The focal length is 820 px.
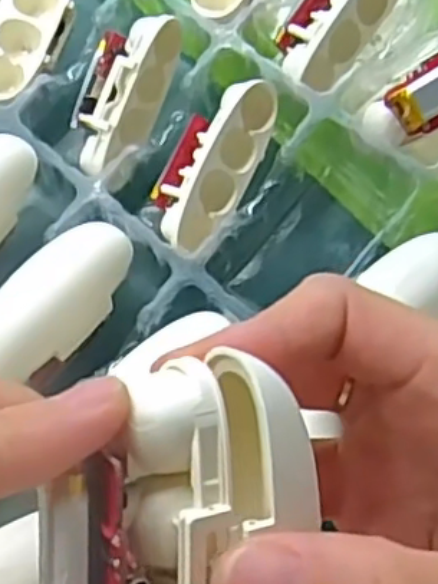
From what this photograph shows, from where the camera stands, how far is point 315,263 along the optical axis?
29.0 centimetres

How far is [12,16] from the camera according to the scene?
0.30m

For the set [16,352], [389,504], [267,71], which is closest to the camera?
[389,504]

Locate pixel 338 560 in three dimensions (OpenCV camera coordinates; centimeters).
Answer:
(1.7, 3.9, 12.0)

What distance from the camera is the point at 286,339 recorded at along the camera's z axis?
14.8cm

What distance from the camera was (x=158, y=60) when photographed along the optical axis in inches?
11.39

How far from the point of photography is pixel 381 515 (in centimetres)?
17.5

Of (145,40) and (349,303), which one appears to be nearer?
(349,303)

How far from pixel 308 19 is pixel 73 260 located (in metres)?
0.12

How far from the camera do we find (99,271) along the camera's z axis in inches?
10.56

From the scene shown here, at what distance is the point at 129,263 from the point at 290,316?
133 mm

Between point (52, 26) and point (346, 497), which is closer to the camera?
point (346, 497)

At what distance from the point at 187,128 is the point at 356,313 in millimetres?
148

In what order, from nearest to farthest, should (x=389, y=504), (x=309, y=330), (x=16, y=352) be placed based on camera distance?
(x=309, y=330) < (x=389, y=504) < (x=16, y=352)

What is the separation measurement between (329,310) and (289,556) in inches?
1.96

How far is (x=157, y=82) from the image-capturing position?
0.962 ft

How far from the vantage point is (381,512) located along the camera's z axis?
17.5cm

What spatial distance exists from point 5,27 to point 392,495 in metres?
0.22

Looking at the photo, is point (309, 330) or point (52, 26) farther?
point (52, 26)

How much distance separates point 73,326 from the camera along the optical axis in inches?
10.41

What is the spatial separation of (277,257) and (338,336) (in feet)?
0.46

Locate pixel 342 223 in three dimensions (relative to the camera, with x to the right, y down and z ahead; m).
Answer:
(0.044, -0.025, 0.292)

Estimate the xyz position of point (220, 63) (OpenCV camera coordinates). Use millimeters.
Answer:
(0, -79, 281)
